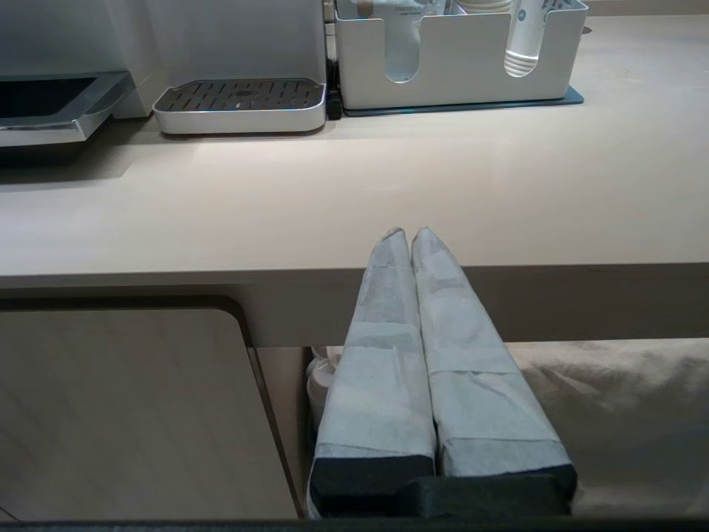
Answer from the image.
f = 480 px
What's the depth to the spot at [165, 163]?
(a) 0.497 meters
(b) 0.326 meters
a
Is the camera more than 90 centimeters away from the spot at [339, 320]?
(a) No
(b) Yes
a
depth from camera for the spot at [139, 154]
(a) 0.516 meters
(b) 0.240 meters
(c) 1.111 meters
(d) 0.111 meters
a
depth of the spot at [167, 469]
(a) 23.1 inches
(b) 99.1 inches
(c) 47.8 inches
a
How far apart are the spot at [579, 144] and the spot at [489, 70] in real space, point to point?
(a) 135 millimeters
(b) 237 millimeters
a
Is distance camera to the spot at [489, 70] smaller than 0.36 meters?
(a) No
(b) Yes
a
